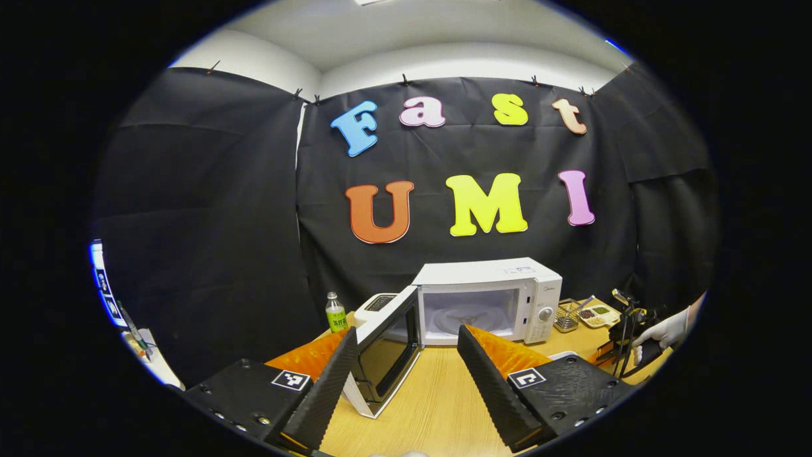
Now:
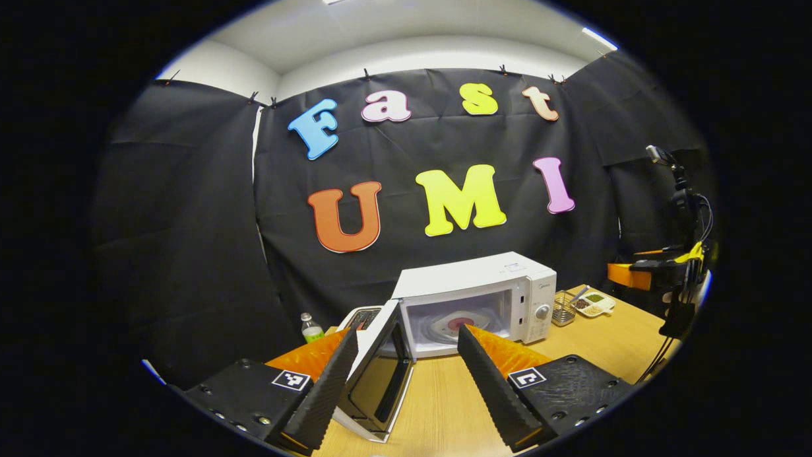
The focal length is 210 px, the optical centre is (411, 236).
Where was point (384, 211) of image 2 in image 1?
[414, 209]
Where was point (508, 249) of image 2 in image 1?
[526, 255]
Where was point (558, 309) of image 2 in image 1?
[563, 316]
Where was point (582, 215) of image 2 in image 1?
[602, 230]
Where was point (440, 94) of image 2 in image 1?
[473, 102]
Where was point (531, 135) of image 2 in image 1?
[559, 147]
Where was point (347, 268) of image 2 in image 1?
[374, 258]
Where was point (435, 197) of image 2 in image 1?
[462, 200]
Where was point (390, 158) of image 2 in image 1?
[423, 161]
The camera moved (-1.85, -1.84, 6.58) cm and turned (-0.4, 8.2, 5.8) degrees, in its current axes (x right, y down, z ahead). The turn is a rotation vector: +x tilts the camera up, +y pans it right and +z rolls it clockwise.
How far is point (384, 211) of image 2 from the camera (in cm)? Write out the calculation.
Match in image 1: (414, 209)
Lens distortion: small
Without the rotation = (414, 209) rotated by (0.4, -8.2, -5.8) degrees = (381, 209)
Shift in x = 381 - 384 = -3 px, too small to triangulate
Estimated depth: about 79.3 cm
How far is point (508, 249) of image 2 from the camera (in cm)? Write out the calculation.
Match in image 1: (526, 255)
Lens distortion: too large to triangulate
Estimated depth: about 77.7 cm
